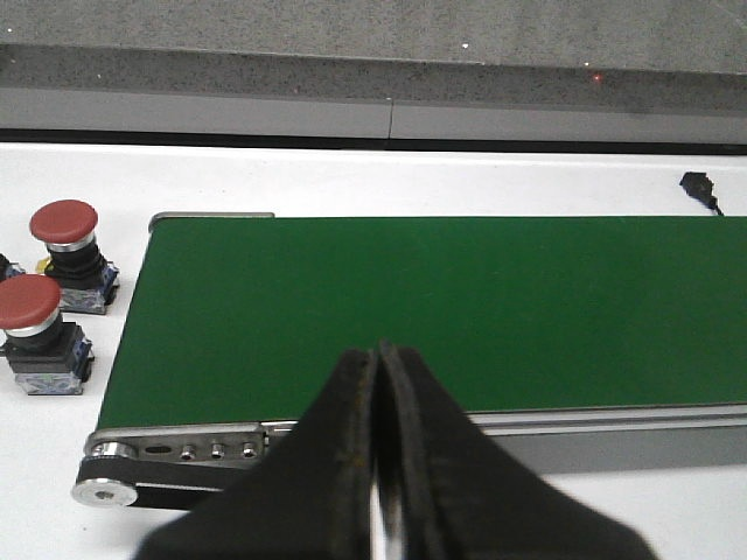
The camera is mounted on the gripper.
Query: In gripper-forward terms, how far away is the green conveyor belt at (528, 312) from the tips? A rough figure will do.
Result: 21 cm
Query: lateral offset of the green conveyor belt at (528, 312) from the gripper fingers? A rough figure will do.
Result: right 9 cm
Query: Along the gripper's axis, how far is the red button at (63, 221) ahead of the jaws? A rough figure will do.
Result: 25 cm
Query: Does the red button at (63, 221) appear on the left or right relative to the tool tip?
Result: left
